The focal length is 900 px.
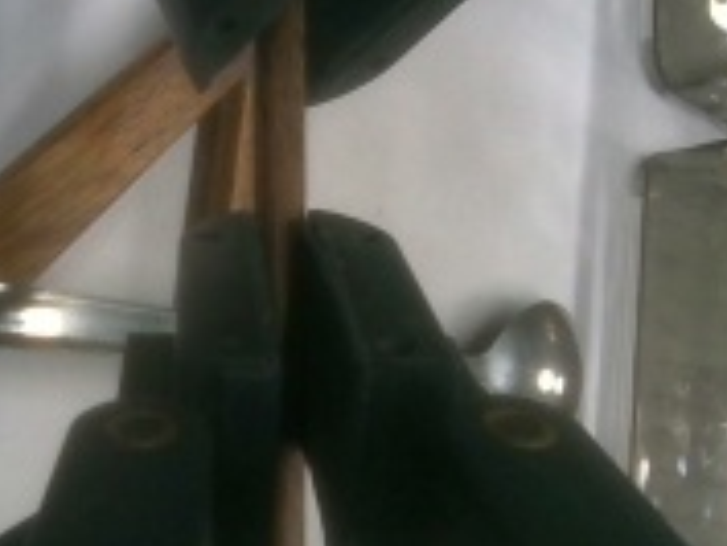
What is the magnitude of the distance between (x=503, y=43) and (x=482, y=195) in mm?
42

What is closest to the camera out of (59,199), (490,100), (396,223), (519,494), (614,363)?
(519,494)

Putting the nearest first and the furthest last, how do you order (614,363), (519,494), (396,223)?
1. (519,494)
2. (396,223)
3. (614,363)

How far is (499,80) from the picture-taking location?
23.5 centimetres

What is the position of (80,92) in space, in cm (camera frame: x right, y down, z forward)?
(-5.0, -3.2, 15.1)

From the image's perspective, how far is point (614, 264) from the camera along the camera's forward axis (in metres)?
0.265

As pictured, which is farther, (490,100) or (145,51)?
(490,100)

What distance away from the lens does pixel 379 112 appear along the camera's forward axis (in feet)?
0.670

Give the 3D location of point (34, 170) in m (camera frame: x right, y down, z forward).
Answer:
(-0.050, -0.016, 0.131)

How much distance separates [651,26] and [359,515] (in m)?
0.250

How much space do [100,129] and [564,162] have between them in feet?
0.488

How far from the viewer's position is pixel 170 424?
0.067 metres

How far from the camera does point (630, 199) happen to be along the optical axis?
0.274 metres

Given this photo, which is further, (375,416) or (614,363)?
(614,363)

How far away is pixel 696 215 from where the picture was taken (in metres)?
0.260

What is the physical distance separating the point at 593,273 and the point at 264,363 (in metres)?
0.197

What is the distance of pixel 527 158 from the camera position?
24.1cm

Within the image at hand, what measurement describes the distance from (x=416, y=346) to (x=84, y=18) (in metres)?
0.107

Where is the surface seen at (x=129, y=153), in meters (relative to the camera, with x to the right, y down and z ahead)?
(-0.038, -0.019, 0.141)

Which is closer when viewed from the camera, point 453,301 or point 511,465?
point 511,465

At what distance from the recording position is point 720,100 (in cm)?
29.1

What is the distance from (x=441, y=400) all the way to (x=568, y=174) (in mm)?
190

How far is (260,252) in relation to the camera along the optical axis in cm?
9.2
